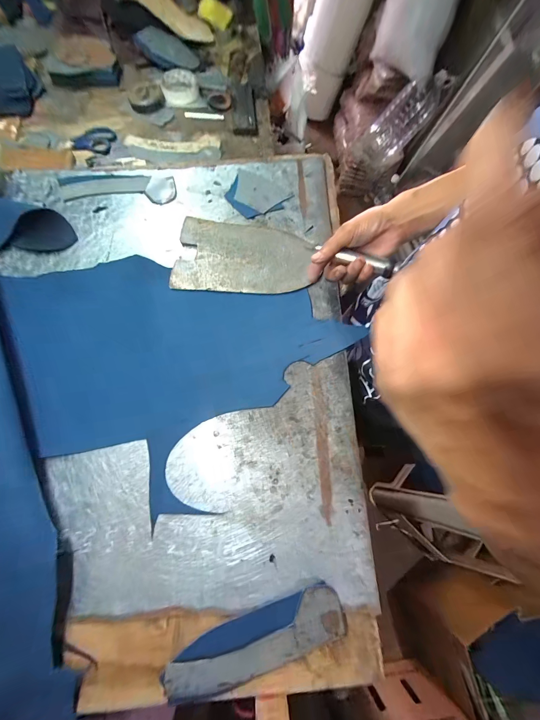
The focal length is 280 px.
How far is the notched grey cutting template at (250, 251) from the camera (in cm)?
51.6
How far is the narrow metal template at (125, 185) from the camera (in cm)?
56.2
